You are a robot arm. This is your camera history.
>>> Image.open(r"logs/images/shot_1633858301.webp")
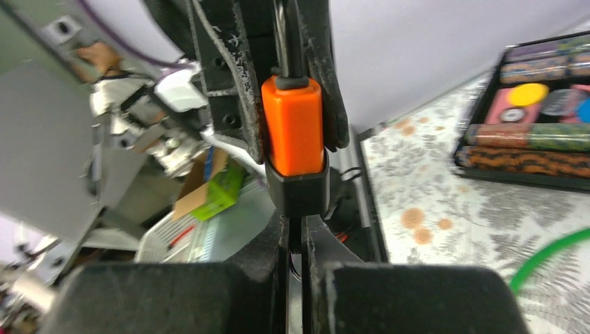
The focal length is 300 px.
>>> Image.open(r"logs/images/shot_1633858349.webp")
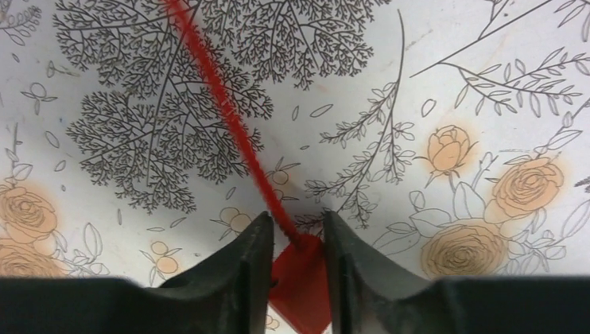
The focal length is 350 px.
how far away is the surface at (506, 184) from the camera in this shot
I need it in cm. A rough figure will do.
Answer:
approx. 14 centimeters
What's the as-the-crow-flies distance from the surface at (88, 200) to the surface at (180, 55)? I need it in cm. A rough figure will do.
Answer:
approx. 8 centimeters
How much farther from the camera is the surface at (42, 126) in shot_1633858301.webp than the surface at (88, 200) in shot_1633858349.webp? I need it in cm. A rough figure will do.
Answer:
175 centimeters
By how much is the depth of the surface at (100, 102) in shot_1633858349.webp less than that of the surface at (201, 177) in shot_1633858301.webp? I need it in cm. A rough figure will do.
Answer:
88 centimeters
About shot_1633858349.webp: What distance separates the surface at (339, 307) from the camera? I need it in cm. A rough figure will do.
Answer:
approx. 9 centimeters
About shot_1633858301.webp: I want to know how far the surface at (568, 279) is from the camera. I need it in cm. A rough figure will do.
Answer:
approx. 34 centimeters
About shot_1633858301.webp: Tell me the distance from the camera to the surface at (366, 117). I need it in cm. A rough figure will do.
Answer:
approx. 79 centimeters
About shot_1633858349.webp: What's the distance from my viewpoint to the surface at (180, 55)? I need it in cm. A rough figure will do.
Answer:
approx. 12 centimeters
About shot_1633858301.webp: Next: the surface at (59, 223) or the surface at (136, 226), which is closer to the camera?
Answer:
the surface at (59, 223)
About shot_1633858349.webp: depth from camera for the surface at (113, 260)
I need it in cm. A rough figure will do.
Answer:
approx. 17 centimeters
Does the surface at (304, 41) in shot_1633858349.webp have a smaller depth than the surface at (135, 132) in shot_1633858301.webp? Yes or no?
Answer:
yes
